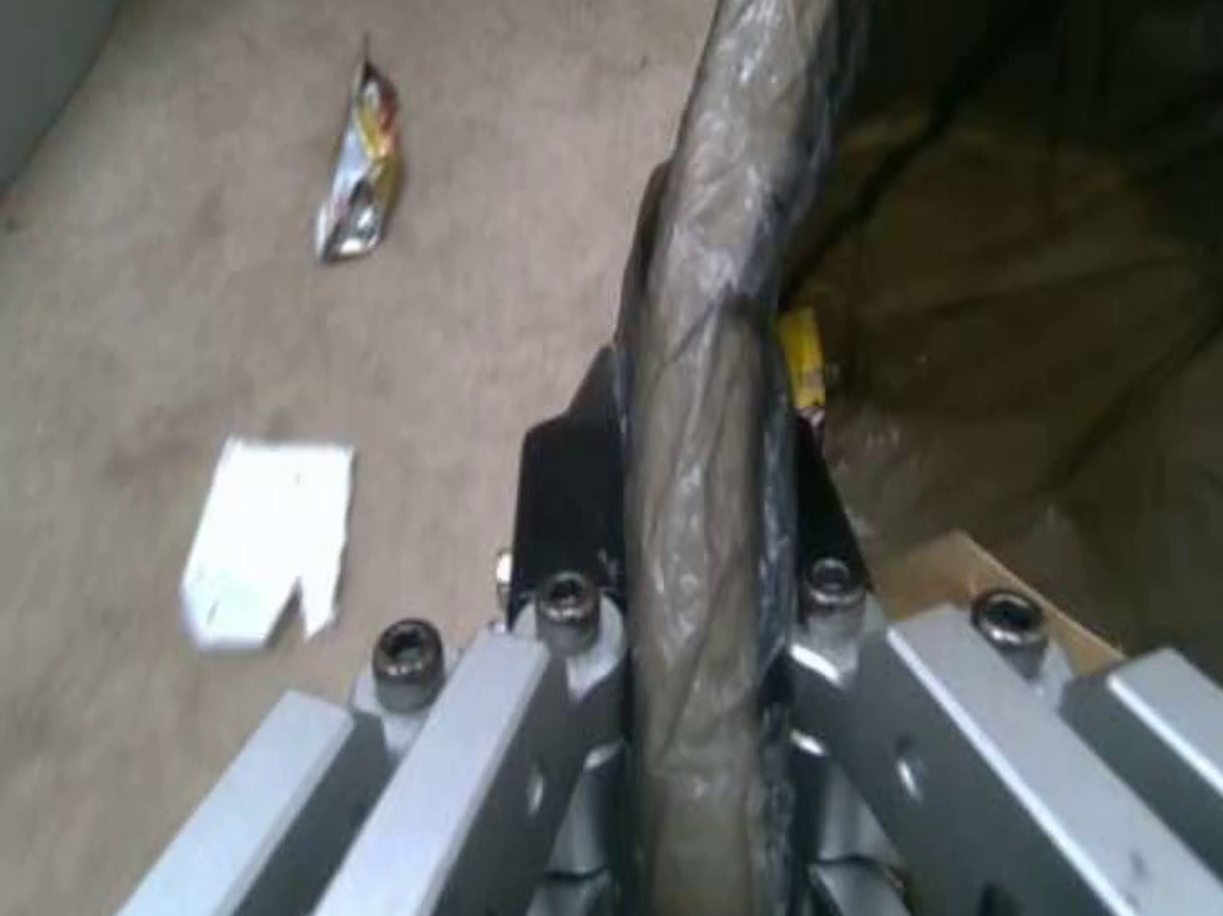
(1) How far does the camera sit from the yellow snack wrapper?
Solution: around 30.4 in
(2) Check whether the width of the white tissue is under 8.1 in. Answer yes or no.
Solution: yes
